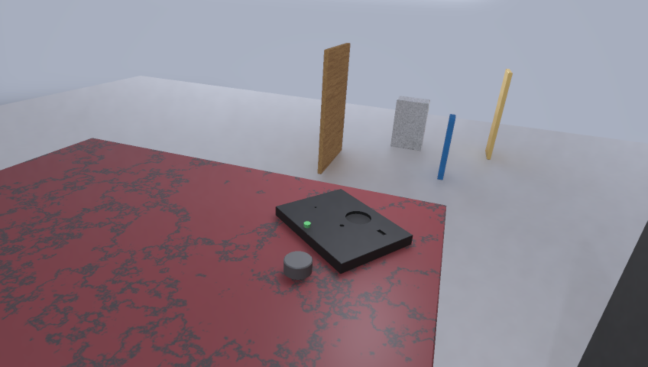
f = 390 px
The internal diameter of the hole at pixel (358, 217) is 4.5 centimeters.
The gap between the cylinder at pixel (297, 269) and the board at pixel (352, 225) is 2.9 centimeters.
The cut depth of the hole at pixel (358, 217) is 0.6 centimeters.
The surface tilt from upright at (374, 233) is 89°.
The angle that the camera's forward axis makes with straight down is 65°.
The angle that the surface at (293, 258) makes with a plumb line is 90°.
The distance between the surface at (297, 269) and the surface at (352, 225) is 14.9 centimeters.
